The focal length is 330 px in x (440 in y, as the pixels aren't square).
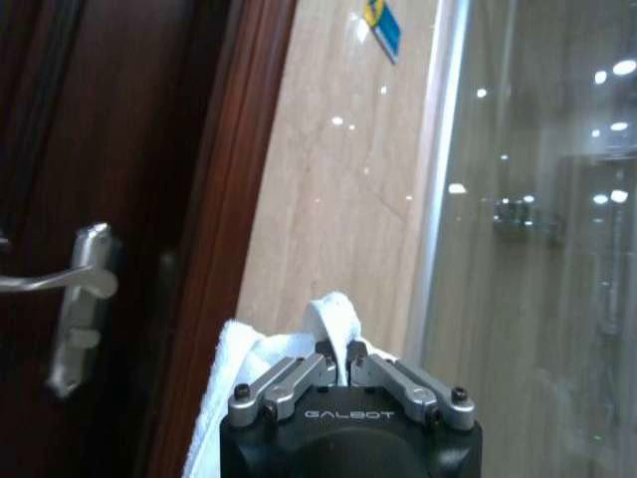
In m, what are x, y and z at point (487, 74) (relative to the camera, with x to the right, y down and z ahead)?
(0.405, -0.311, 0.799)

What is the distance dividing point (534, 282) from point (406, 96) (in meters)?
0.380

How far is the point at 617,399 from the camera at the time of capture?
1.721ft

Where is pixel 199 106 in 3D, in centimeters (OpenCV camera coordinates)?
(-14.6, -12.0, 38.1)

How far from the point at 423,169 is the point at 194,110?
52.6cm

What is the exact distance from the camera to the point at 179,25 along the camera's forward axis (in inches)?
15.64

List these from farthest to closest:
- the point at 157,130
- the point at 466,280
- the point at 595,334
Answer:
the point at 466,280 → the point at 595,334 → the point at 157,130

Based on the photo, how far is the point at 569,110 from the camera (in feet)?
2.254

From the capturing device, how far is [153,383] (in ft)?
1.072

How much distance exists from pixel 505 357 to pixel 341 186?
1.387ft

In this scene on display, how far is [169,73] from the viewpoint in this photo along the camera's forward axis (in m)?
0.392

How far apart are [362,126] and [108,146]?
14.73 inches

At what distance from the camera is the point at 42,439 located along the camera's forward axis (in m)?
0.320

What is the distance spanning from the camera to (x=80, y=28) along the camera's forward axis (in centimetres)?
33.2

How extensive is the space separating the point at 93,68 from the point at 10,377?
242 millimetres

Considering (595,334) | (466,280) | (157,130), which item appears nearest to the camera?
(157,130)

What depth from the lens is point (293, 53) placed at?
439 millimetres

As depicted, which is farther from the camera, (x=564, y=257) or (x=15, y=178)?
(x=564, y=257)

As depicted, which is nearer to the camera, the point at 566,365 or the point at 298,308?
the point at 298,308

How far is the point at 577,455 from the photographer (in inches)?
21.39

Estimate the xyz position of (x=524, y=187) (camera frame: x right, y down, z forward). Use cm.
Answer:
(43.1, -8.7, 69.3)

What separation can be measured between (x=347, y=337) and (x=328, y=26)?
41.8 cm

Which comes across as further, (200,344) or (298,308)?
(298,308)
